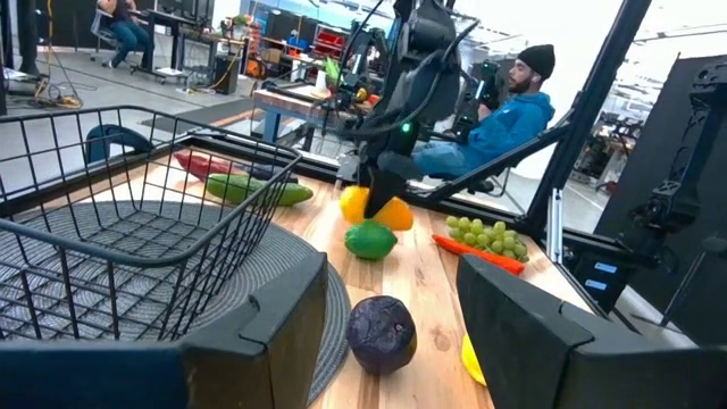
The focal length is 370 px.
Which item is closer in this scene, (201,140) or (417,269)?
(417,269)

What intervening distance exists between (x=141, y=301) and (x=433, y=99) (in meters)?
0.386

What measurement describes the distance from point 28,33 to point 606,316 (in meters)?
4.707

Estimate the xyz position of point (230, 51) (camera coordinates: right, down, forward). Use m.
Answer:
(-1.696, -1.945, 4.557)

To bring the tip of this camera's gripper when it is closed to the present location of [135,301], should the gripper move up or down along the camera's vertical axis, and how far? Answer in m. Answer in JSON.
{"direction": "down", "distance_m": 0.063}

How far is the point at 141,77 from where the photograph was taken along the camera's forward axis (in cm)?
470.2

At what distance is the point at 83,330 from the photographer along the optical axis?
27.7 centimetres

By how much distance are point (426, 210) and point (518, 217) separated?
8.14 inches

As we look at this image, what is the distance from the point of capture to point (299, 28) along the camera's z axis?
4.260 m

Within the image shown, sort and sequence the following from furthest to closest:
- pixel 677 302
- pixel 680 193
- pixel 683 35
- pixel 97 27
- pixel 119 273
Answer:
pixel 97 27 → pixel 683 35 → pixel 677 302 → pixel 680 193 → pixel 119 273

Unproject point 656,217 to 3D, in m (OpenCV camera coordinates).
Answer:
(0.584, 0.020, 0.734)

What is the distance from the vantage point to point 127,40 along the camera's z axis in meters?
4.277

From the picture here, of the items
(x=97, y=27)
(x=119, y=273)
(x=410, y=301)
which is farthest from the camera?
(x=97, y=27)

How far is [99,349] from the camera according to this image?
33mm

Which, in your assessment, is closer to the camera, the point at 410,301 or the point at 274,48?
the point at 410,301

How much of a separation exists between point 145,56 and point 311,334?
554.6cm

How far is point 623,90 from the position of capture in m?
3.584

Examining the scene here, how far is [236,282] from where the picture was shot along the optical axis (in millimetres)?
379

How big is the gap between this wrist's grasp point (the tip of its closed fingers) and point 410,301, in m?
0.336

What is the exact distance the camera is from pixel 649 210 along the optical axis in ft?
2.451

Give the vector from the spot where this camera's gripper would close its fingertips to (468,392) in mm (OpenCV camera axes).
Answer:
(81, 145, 215)

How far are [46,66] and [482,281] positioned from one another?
5.401 metres

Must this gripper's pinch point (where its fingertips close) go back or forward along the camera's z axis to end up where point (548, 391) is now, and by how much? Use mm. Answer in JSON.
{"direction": "back", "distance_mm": 46}

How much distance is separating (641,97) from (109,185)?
4.384 meters

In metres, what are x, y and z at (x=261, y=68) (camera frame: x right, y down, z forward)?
(-1.289, -1.718, 4.530)

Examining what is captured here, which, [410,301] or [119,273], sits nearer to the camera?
[119,273]

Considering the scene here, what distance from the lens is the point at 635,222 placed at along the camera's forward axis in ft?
2.525
